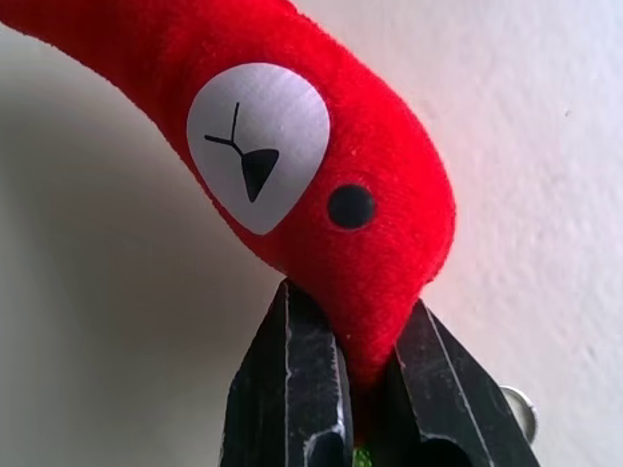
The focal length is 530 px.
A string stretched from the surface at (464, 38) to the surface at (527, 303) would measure 5.9 cm.
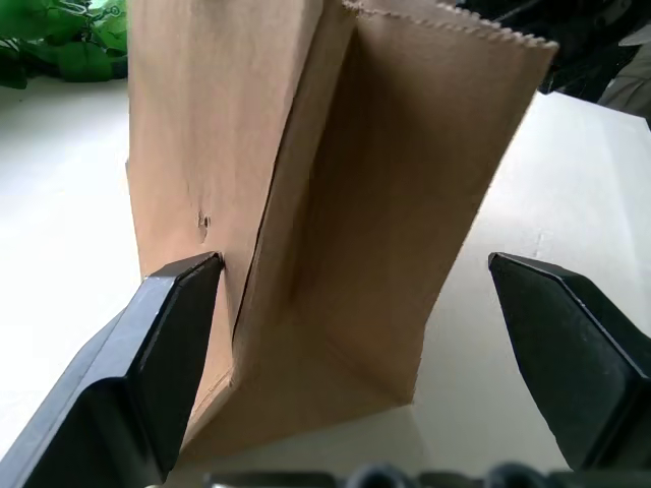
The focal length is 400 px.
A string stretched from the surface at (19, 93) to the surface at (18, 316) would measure 25.7 cm.
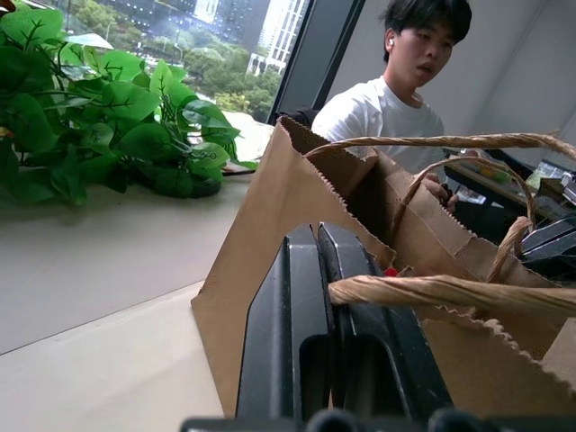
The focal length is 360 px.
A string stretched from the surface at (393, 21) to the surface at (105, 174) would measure 77.7 cm.
